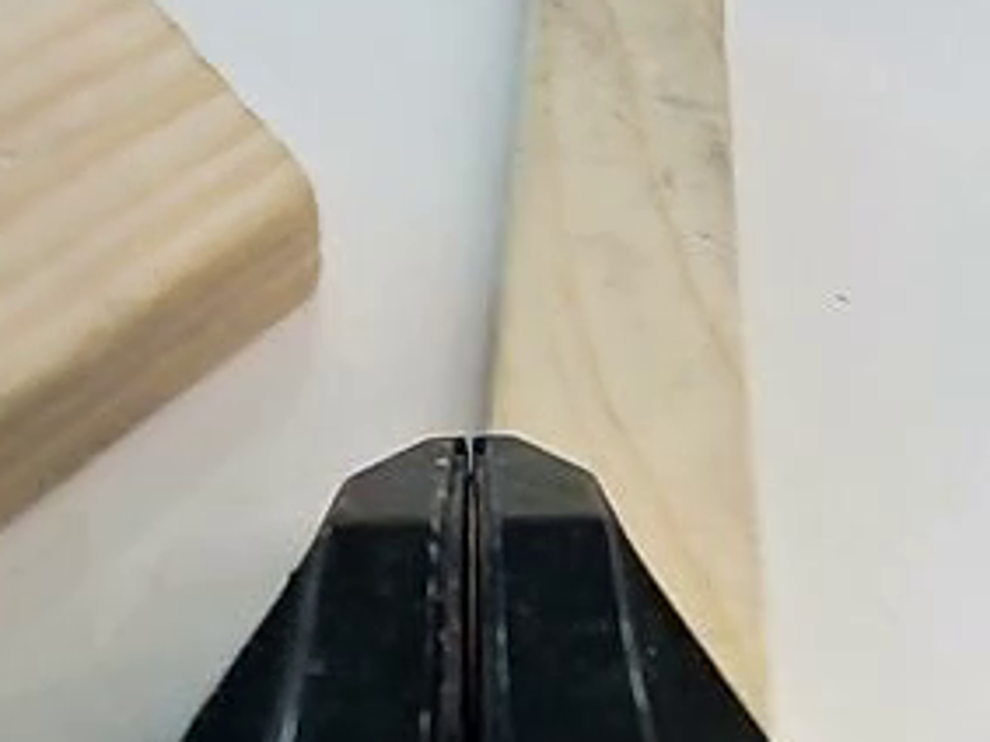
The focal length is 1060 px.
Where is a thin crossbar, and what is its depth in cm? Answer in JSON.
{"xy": [624, 264], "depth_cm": 13.5}
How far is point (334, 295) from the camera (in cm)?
13.8
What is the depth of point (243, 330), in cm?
13.1
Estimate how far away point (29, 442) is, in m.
0.113
